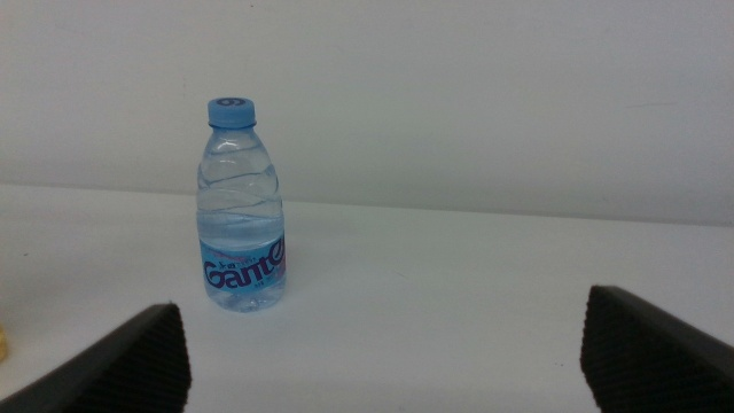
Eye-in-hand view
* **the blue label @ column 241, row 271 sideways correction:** left by 104 mm
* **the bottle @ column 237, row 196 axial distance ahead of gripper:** 266 mm
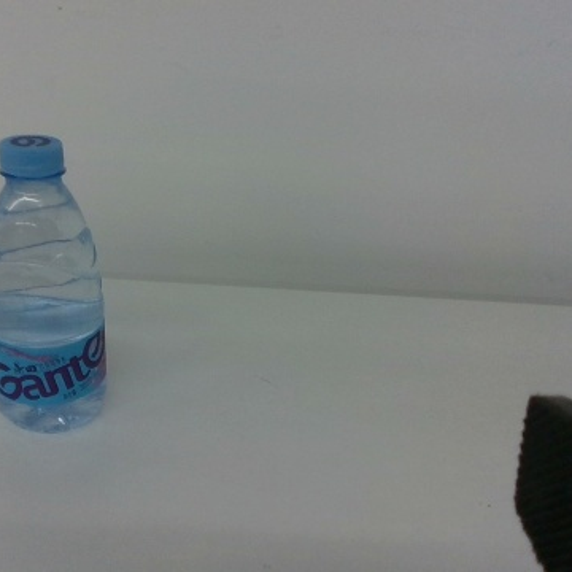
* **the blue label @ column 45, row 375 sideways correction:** left by 105 mm
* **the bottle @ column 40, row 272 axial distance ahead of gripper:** 268 mm
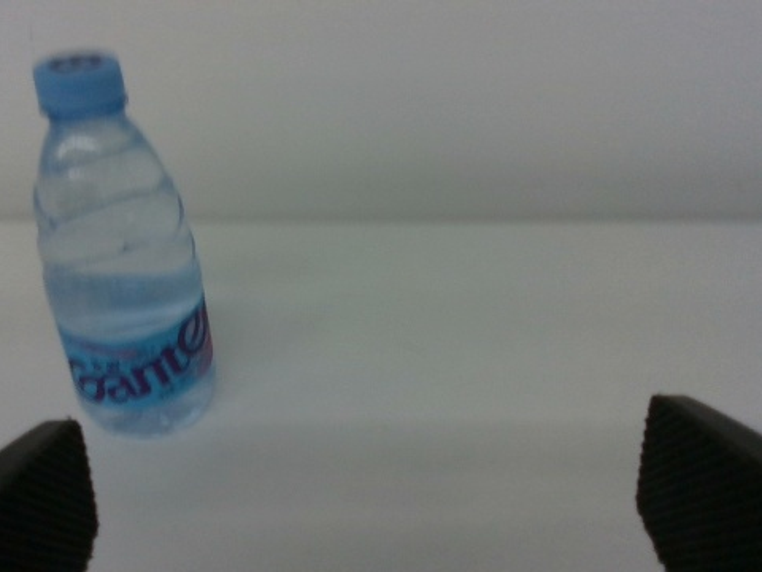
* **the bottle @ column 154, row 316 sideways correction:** left by 89 mm
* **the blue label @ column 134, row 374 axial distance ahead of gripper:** 191 mm
